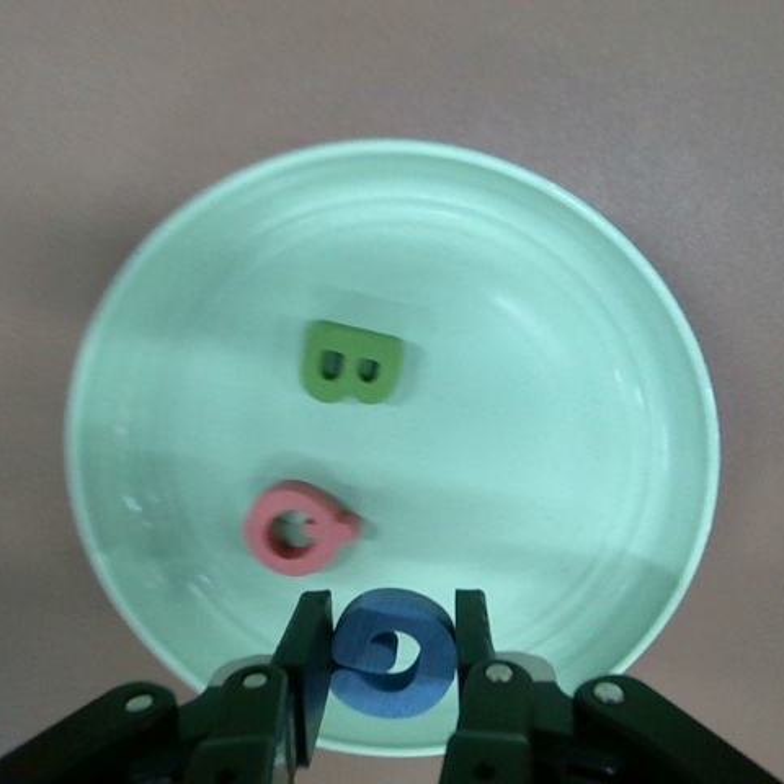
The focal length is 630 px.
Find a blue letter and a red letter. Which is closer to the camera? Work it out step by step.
Blue letter: pixel (392, 657), depth ≈ 15.0 cm
Red letter: pixel (298, 526), depth ≈ 21.7 cm
Depths: 15.0 < 21.7
Closer: blue letter
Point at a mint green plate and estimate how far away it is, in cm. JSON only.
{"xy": [593, 345], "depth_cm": 20.0}
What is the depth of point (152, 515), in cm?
21.0
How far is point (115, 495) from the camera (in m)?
0.202
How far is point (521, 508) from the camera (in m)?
0.214
